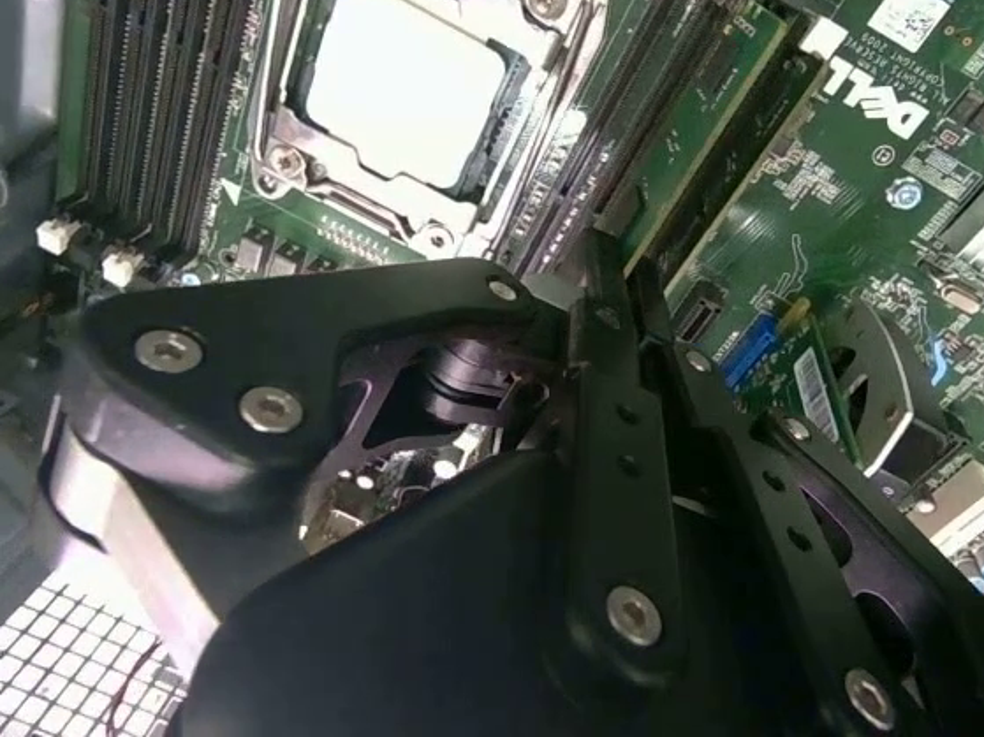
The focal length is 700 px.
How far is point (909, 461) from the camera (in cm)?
12.9
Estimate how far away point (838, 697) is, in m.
0.064
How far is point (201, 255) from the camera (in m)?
0.215
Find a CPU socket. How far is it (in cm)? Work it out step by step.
Pixel: (432, 46)
Edges: (264, 39), (568, 106)
Size in the image = √((568 - 264)² + (106 - 39)²) = 311 px
Physical size ≈ 7.8 cm
Depth = focal length × physical size / size in the image = 700 × 7.8 / 311 = 17.6 cm
